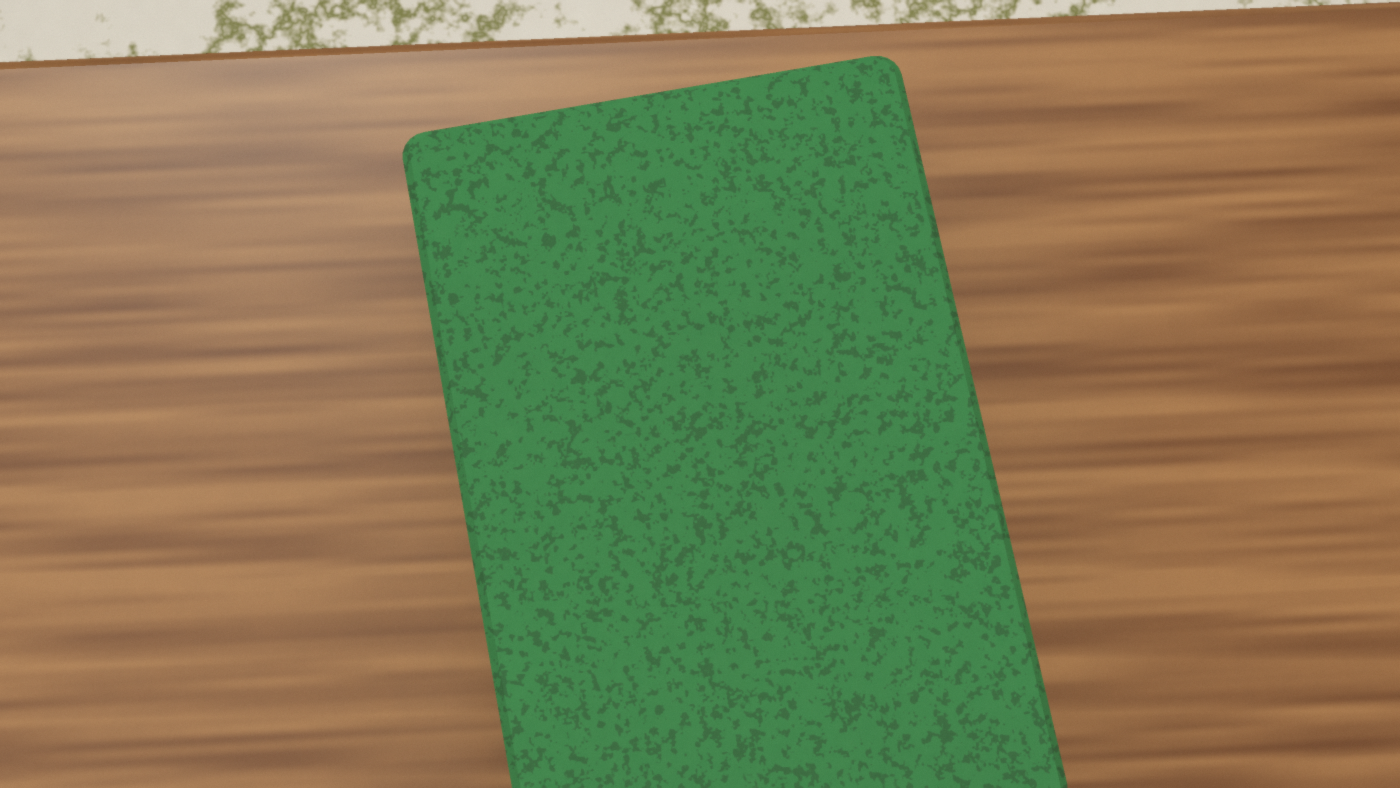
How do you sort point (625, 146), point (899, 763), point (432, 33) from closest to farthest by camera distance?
point (899, 763), point (625, 146), point (432, 33)

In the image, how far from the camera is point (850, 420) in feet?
1.084

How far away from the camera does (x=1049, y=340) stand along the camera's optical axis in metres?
0.359

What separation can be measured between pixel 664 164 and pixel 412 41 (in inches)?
38.57

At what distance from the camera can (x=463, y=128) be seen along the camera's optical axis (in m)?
0.341

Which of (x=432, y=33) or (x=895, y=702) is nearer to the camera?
(x=895, y=702)

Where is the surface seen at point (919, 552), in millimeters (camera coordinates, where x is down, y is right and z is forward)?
(19, 26, 326)

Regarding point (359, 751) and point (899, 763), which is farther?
point (359, 751)

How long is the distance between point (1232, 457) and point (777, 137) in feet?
0.237

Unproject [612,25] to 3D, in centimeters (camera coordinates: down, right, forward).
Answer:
(-17.3, -4.1, 130.5)

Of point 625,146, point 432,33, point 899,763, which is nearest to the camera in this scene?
point 899,763

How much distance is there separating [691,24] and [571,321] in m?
0.987

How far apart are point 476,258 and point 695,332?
28 mm

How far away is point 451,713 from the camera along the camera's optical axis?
0.343 metres

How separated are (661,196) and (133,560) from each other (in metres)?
0.081

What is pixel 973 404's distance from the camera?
0.332 m

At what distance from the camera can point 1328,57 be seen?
0.372 meters

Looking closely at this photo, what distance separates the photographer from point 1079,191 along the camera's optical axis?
1.200 feet

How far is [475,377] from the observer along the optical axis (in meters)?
0.331

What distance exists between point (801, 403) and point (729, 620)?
2.8 cm

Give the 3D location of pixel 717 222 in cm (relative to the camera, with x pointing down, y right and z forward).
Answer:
(-2.1, 0.2, 33.8)

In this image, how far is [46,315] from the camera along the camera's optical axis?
1.173ft
